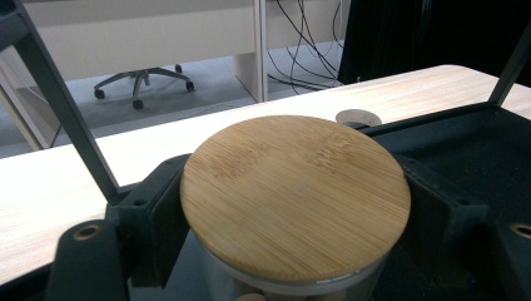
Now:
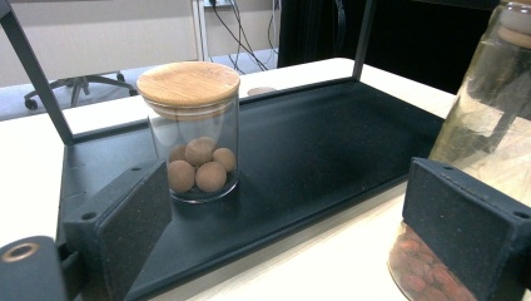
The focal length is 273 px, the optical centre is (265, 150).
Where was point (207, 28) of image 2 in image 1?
[267, 19]
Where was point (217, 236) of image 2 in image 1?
out of view
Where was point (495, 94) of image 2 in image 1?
out of view
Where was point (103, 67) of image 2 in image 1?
[163, 60]
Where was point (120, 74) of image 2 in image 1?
[178, 65]
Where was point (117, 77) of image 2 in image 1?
[174, 68]
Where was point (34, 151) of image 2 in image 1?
[73, 202]
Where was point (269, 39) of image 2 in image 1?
[334, 30]
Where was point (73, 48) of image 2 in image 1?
[136, 41]
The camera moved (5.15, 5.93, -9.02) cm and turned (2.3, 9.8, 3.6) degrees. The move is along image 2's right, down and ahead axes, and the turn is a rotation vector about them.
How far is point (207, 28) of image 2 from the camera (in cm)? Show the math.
In image 1: (267, 19)
Lens distortion: small
Without the rotation = (267, 19) rotated by (-2.3, -9.8, -3.6) degrees = (212, 32)
Shift in x = 212 - 207 = 5 px, too small to triangulate
Estimated depth ~ 151.1 cm
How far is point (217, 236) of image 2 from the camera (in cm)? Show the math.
In image 1: out of view, so can't triangulate
Estimated depth ~ 18.3 cm
